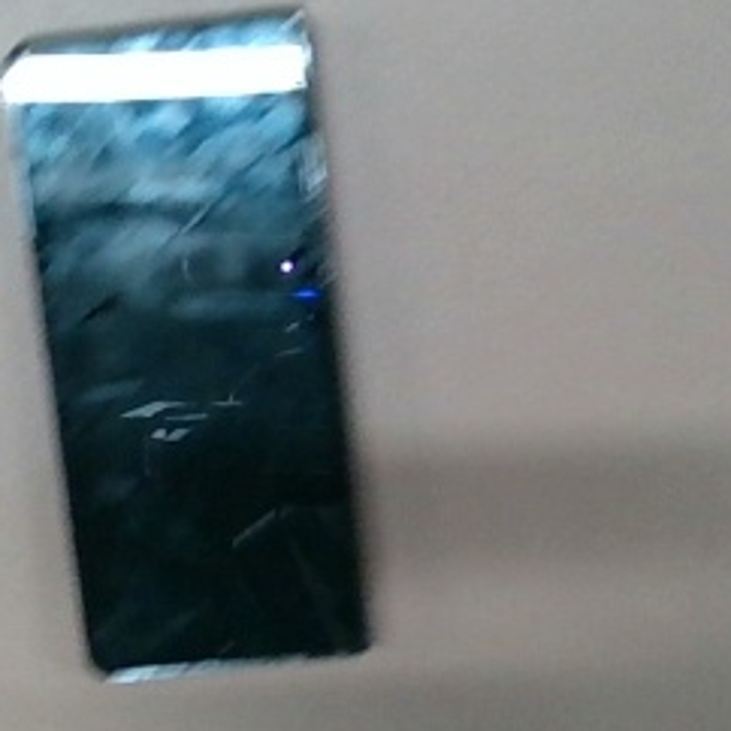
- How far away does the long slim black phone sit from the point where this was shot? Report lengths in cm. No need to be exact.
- 28 cm.
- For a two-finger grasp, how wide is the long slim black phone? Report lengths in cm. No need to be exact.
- 7 cm.
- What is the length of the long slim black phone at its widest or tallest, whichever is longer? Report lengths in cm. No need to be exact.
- 16 cm.
